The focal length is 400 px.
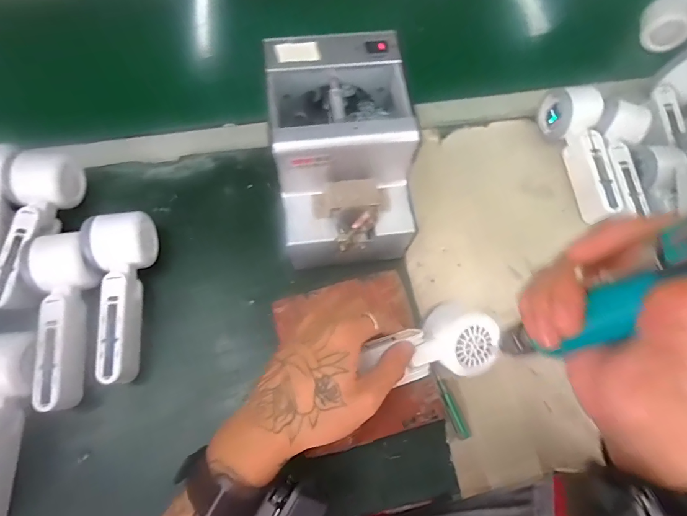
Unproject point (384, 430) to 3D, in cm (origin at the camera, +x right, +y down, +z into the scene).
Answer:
(3.6, 15.1, 34.7)

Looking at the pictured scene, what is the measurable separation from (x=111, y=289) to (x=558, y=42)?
1208 millimetres

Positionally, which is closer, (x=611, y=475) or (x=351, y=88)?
(x=611, y=475)

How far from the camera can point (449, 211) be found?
1.533 ft

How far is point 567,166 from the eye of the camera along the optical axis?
480mm

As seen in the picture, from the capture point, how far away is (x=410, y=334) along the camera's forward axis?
0.348 metres

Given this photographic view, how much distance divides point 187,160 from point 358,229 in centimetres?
24.0

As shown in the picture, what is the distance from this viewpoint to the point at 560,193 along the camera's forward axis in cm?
47.9

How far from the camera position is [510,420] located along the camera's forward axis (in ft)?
1.251

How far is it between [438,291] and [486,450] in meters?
0.159

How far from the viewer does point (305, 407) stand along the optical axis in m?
0.271

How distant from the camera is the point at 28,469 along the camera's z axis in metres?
0.354

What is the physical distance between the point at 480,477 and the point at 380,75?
15.11 inches

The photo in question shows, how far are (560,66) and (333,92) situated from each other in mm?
1021

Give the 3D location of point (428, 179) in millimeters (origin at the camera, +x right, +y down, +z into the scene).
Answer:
(101, -94, 473)

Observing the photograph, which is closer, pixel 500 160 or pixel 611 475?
pixel 611 475

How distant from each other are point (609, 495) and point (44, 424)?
17.80 inches

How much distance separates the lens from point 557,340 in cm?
20.8

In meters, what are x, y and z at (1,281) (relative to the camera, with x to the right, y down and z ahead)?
(-0.323, 0.022, 0.373)

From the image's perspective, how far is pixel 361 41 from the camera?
0.355 metres

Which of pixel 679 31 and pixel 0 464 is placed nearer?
pixel 0 464

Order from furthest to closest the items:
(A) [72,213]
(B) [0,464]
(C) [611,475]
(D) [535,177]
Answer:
1. (D) [535,177]
2. (A) [72,213]
3. (B) [0,464]
4. (C) [611,475]

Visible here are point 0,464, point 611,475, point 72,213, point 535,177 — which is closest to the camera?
point 611,475
